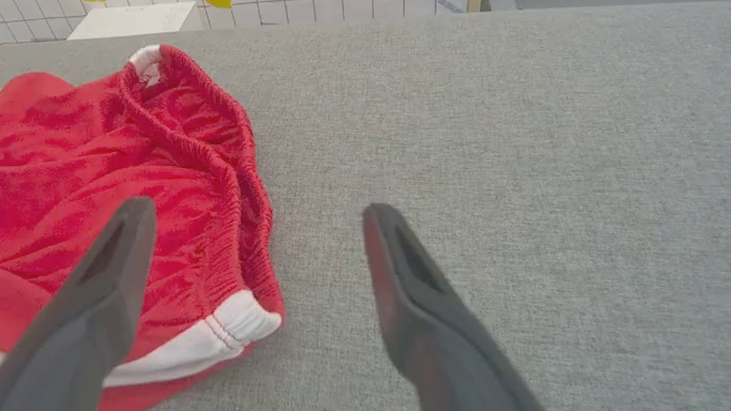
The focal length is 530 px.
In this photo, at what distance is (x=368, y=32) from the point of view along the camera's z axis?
0.374 m

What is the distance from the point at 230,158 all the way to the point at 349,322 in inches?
3.85

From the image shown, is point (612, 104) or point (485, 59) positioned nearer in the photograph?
point (612, 104)

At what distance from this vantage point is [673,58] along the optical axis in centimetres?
32.4

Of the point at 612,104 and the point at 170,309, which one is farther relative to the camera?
the point at 612,104

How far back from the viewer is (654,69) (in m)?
0.316

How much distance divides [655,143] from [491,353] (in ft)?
0.745

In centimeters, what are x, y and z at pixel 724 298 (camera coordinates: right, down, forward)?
(12.3, 3.2, 21.8)

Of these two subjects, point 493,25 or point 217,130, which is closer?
point 217,130

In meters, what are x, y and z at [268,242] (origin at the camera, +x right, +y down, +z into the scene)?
(-0.043, 0.017, 0.238)

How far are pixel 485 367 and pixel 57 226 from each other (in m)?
0.215

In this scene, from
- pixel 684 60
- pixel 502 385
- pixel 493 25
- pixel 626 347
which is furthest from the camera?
pixel 493 25

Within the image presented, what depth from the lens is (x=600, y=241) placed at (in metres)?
0.235

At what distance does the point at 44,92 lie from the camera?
10.99 inches

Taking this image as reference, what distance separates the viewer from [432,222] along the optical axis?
0.244 metres

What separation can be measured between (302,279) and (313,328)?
0.023 m

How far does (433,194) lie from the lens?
25.5 cm

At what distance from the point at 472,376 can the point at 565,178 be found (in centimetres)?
19.9

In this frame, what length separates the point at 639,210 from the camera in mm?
245

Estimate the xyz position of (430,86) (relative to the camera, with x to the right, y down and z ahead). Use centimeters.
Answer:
(3.7, -6.9, 31.5)

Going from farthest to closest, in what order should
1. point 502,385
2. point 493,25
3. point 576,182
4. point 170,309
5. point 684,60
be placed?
1. point 493,25
2. point 684,60
3. point 576,182
4. point 170,309
5. point 502,385

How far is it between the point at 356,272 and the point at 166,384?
0.088m

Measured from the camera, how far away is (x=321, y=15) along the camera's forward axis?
2.921ft
